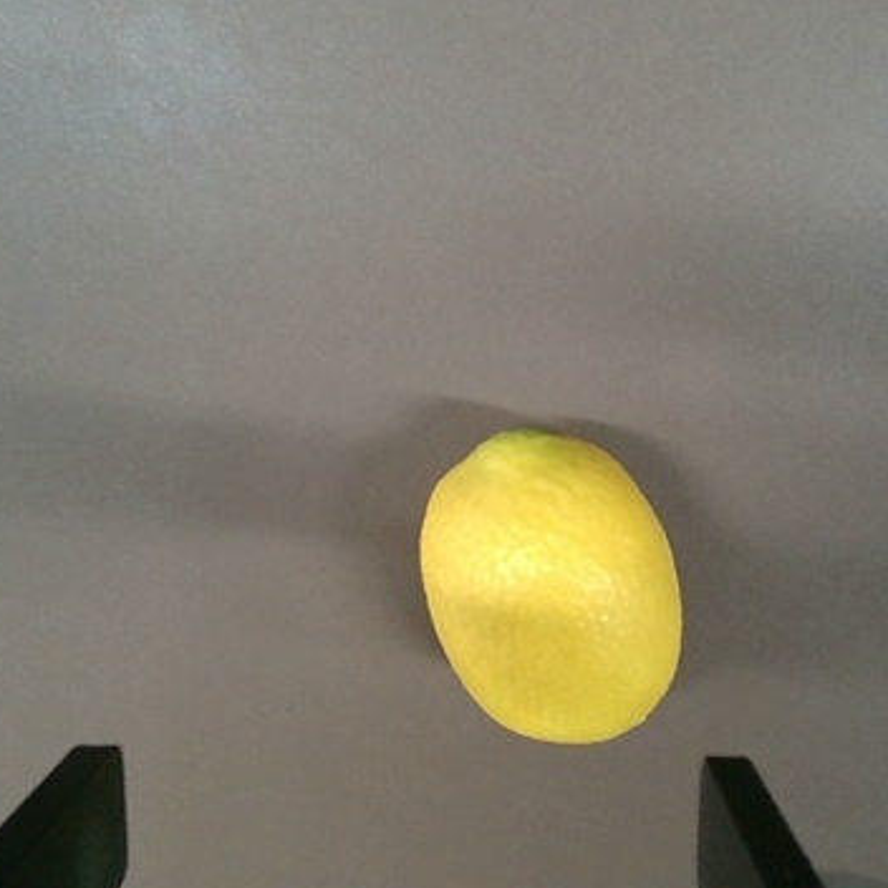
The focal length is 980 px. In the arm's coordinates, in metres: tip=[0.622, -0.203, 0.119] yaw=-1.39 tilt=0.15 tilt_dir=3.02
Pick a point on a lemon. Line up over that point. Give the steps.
Lemon: pixel (556, 586)
Where the gripper would land: (444, 623)
Error right in the image: about 0.026 m
Error up in the image: about 0.013 m
Image right, in the arm's axes = (cos(yaw), sin(yaw)) = (cos(-1.39), sin(-1.39)) = (0.180, -0.984)
Image up, in the arm's axes = (-sin(yaw), cos(yaw)) = (0.984, 0.180)
Move = error right * image right + error up * image up = 0.026 * (0.180, -0.984) + 0.013 * (0.984, 0.180) = (0.017, -0.023) m
Goal = tip + move = (0.622, -0.203) + (0.017, -0.023) = (0.639, -0.226) m
Length of the move = sqrt(0.017^2 + (-0.023)^2) = 0.029 m
Already lined up (within 0.02 m)? 0.029 >= 0.02, so no
